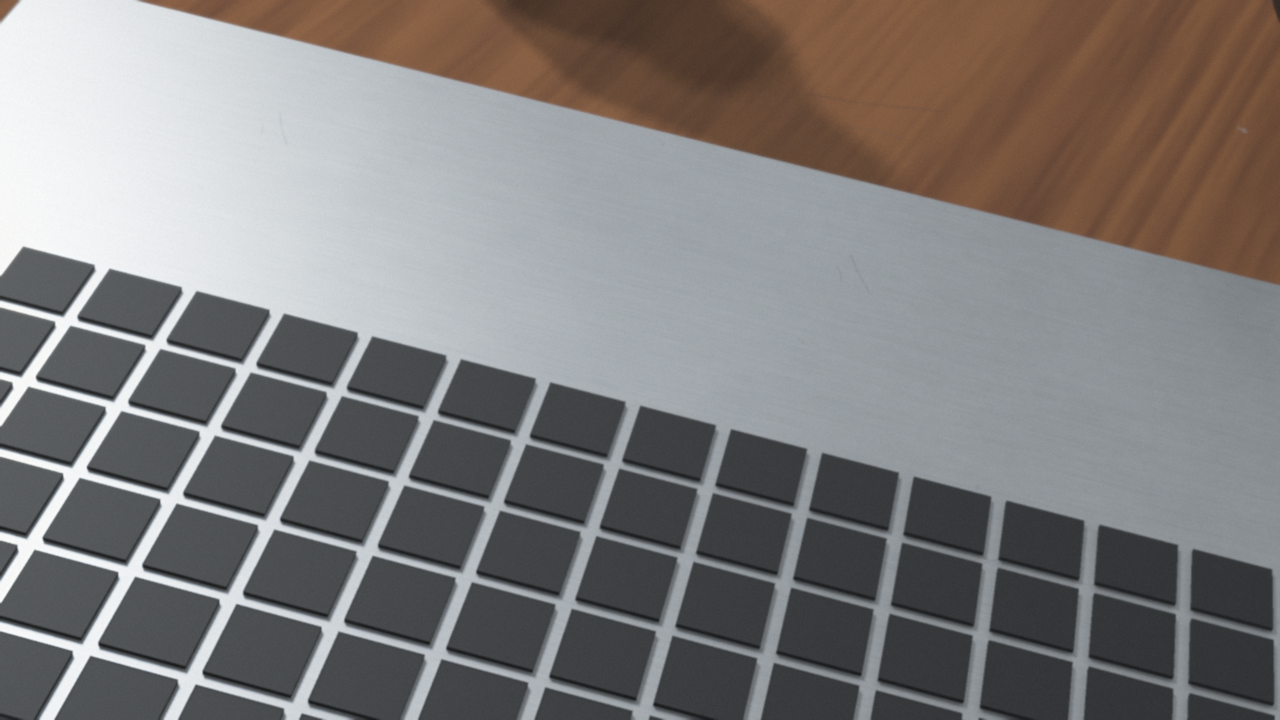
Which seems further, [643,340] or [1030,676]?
[643,340]

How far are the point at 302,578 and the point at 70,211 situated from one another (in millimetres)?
115

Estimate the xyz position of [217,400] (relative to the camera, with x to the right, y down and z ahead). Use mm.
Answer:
(-83, 8, 398)

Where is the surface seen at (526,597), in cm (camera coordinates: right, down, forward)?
(-2.1, 4.3, 37.1)

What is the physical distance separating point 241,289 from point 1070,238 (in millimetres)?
192

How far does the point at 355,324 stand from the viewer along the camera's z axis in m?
0.421

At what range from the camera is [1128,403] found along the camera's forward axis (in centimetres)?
43.6

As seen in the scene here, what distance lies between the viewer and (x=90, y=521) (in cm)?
37.0

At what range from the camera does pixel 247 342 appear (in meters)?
0.411

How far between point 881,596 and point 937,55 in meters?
0.211

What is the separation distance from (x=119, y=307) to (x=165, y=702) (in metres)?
0.101

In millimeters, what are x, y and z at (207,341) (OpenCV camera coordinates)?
(-87, -4, 409)

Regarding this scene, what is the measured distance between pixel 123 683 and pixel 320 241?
125 millimetres

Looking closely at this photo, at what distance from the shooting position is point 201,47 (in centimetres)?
48.5

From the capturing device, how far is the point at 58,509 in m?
0.373

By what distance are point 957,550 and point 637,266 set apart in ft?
0.325

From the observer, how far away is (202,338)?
0.410 metres

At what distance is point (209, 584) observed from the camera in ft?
1.194

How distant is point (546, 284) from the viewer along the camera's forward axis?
0.439 meters

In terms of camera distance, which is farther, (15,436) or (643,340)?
(643,340)
